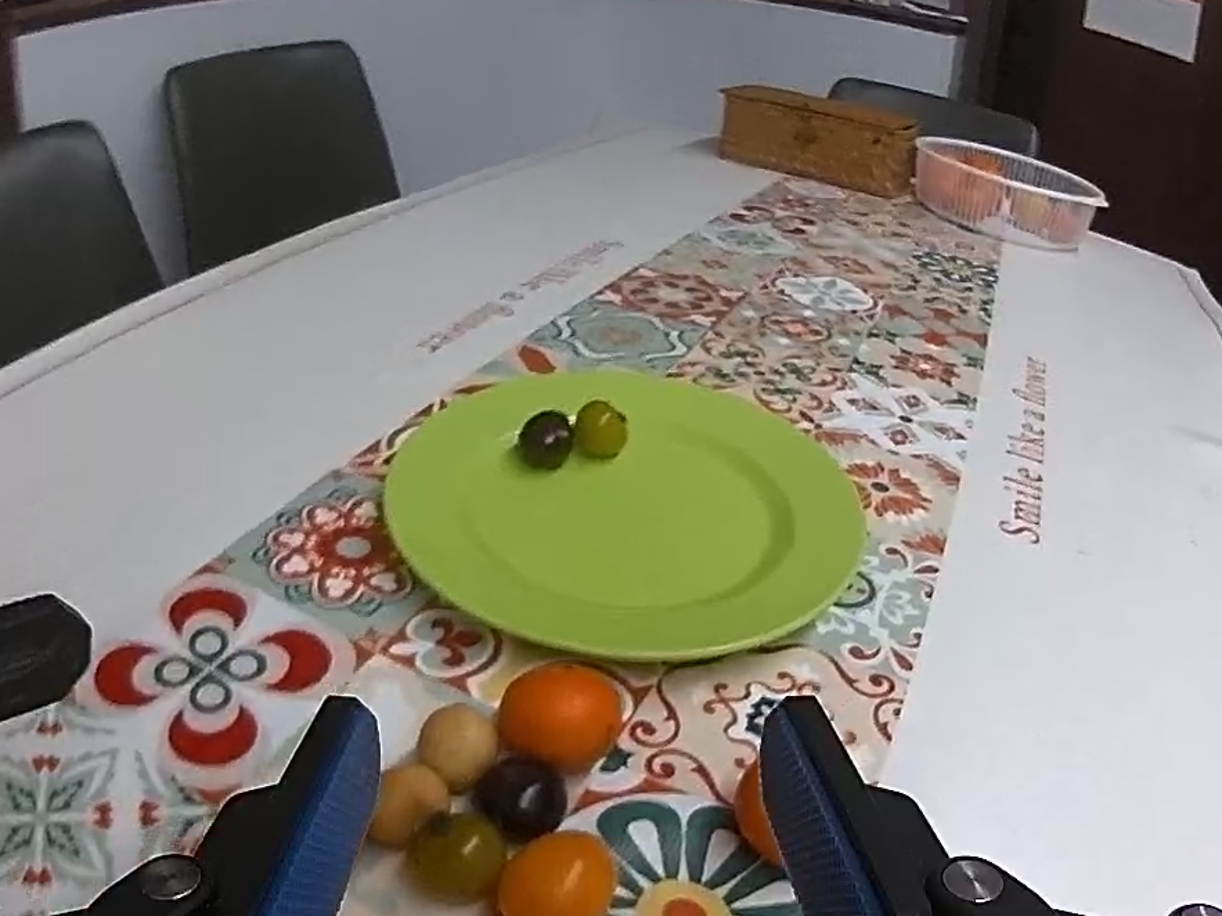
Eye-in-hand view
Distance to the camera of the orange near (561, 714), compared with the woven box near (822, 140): closer.
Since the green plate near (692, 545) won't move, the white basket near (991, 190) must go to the left in the image to meet it.
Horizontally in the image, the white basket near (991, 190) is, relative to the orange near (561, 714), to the right.
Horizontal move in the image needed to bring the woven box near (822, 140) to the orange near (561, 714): left.
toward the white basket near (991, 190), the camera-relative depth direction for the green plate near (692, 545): farther
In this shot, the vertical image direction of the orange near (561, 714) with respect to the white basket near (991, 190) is down.
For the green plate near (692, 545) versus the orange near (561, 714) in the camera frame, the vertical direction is up.
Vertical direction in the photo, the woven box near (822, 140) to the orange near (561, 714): down.
